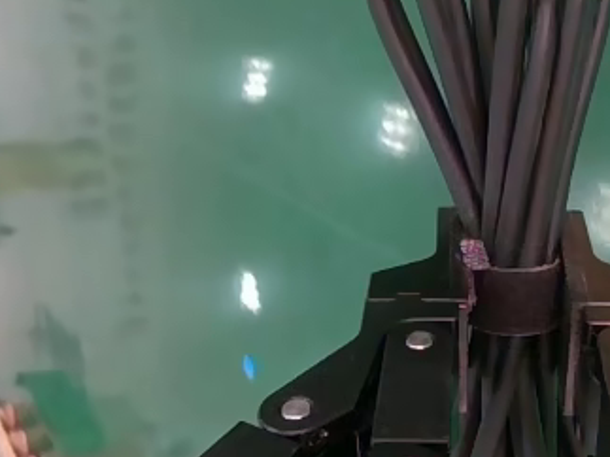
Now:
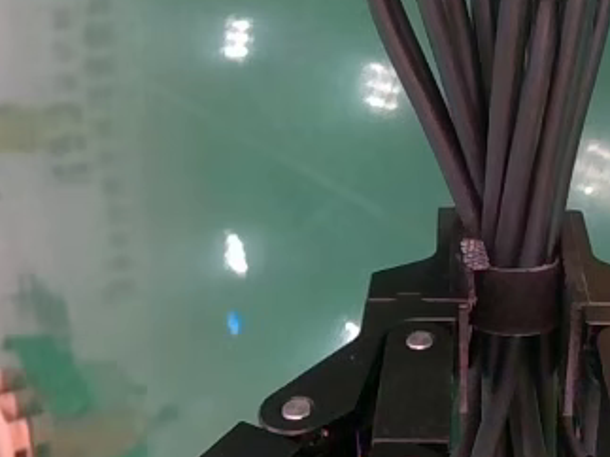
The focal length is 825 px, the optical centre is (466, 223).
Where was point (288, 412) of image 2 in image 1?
on the gripper
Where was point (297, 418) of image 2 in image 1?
on the gripper
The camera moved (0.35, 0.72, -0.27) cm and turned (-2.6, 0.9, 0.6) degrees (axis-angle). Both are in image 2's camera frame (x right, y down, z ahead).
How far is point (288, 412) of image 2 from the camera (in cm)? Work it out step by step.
Match in image 1: it moves with the camera, so can't triangulate
Depth ≈ 10.9 cm
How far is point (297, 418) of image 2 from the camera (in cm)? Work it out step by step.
Match in image 1: it moves with the camera, so can't triangulate
Depth ≈ 10.8 cm
